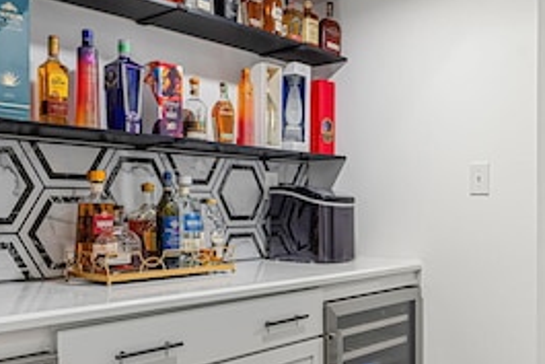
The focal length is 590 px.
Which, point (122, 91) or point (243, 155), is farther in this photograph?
point (243, 155)

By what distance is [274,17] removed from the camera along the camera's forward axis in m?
2.37

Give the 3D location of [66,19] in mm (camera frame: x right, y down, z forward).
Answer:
(-654, -524, 2023)

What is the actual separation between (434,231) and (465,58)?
69 cm

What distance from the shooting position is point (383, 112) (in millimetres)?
2507

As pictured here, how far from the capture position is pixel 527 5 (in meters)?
2.06

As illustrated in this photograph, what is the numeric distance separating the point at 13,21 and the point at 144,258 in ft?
2.59

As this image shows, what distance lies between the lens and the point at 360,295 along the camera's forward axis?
2.08 metres

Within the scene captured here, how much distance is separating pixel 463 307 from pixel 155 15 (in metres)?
1.55

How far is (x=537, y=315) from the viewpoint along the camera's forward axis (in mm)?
2008

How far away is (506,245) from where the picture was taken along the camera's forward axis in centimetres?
208

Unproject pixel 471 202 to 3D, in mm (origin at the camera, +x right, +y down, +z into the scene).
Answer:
(777, 81, 2191)

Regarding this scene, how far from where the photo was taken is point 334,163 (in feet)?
8.92

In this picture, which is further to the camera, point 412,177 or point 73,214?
point 412,177

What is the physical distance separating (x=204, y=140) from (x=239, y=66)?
53 cm

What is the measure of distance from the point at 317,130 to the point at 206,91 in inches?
20.5

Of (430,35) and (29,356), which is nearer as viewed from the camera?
(29,356)

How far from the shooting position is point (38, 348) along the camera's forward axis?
4.25 feet

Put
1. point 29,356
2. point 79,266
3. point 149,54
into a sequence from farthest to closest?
point 149,54
point 79,266
point 29,356

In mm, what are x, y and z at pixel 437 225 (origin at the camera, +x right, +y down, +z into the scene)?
(672, 176, 2301)

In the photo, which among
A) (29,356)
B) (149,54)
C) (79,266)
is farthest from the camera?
(149,54)

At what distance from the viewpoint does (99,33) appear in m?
2.09

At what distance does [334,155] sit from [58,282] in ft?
4.21
